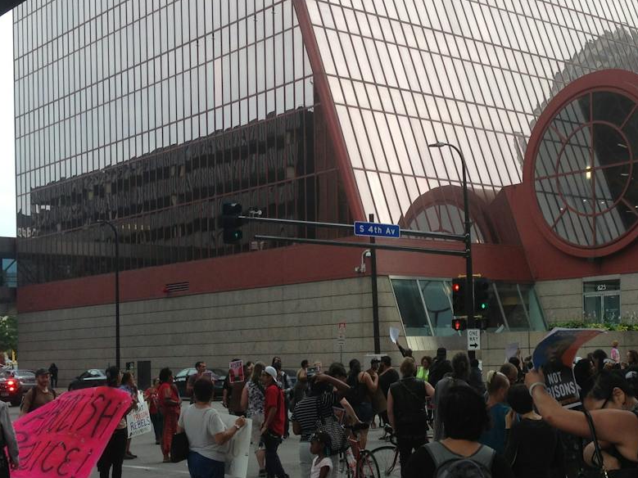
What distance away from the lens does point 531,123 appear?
2210 inches

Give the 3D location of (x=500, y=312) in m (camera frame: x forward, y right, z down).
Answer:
(48.49, 8.60, 3.46)

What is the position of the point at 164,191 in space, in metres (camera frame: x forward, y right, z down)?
(60.74, -8.90, -2.72)

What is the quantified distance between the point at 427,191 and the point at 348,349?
8.27 metres

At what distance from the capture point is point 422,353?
1696 inches

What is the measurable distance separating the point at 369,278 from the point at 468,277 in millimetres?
15181

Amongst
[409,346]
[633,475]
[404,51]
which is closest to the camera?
[633,475]

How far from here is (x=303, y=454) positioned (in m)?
12.1

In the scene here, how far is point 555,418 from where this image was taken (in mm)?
4655

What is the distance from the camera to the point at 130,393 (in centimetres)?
1832

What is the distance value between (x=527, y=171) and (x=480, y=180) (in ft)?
9.88

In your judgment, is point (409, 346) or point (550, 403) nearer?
point (550, 403)

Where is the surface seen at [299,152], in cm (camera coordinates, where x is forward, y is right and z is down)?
(4979, -91, -408)

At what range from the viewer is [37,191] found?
2939 inches

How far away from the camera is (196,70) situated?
59.3 meters

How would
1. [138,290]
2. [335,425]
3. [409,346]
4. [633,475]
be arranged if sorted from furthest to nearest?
[138,290] > [409,346] > [335,425] > [633,475]

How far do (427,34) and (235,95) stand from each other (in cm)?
1057

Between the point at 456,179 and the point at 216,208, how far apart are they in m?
13.9

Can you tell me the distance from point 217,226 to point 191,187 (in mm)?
3698

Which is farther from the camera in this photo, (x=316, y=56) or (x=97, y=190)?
(x=97, y=190)

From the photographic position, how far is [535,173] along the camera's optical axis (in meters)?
48.8

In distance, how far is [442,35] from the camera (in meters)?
55.1
